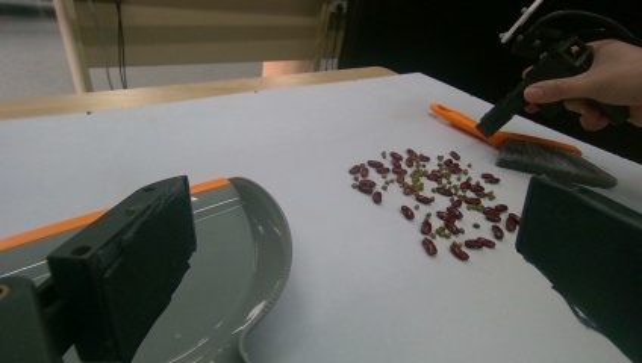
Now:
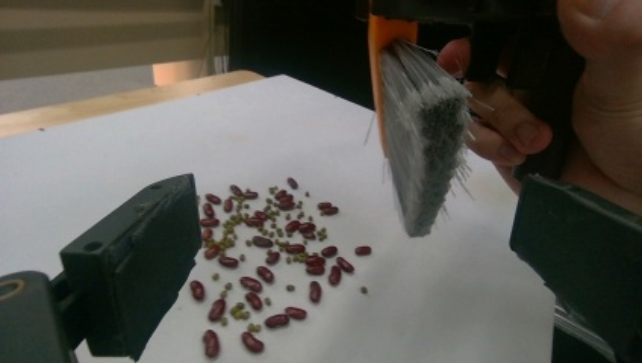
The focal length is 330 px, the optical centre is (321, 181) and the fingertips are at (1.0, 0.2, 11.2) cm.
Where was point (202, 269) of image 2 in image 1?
[404, 201]
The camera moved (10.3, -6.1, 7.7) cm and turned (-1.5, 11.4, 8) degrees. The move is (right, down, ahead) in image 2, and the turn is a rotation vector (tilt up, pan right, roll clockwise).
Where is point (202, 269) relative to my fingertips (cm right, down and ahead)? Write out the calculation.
In image 1: (404, 201)
Lens distortion: small
Without the rotation = (404, 201) rotated by (1.5, -11.4, -8) degrees = (338, 185)
Disparity in x = 338 - 202 = 136 px
Pixels from centre = 338 - 321 = 17 px
Depth = (focal length · move right - pixels from centre · move ahead) / disparity = (330 · 10.3 - 17 · 7.7) / 136 = (3399 - 130.9) / 136 = 3268.1 / 136 = 24.0 cm
Right of the camera = (x - centre x) · depth / focal length = (202 - 321) · 24.0 / 330 = -8.7 cm
Down from the camera = (y - centre y) · depth / focal length = (269 - 181) · 24.0 / 330 = 6.4 cm
From the fingertips = (right, down, depth) - fingertips = (-8.7, 6.4, 24.0) - (1.0, 0.2, 11.2) = (-9.7, 6.2, 12.8) cm
Between the fingers? no
